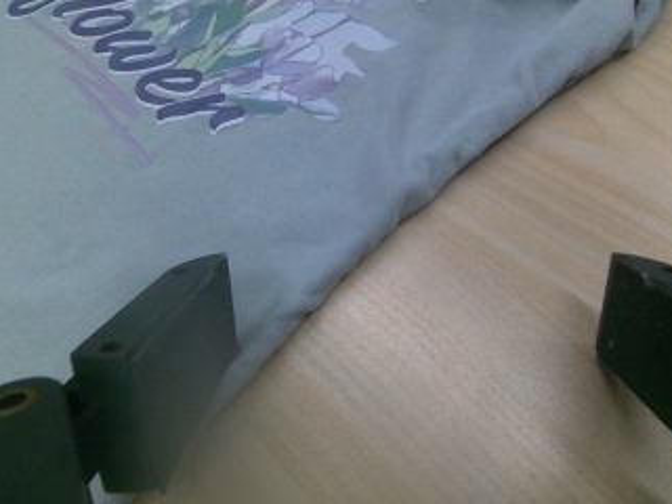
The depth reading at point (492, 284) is 11 cm.
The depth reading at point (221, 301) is 8 cm.
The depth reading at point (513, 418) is 9 cm.
